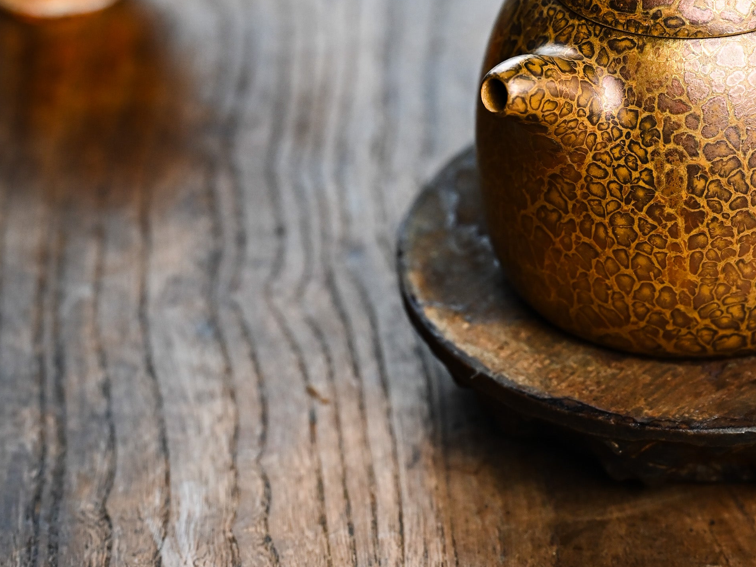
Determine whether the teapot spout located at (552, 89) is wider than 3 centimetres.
Nope.
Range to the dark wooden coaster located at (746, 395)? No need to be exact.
48 centimetres.
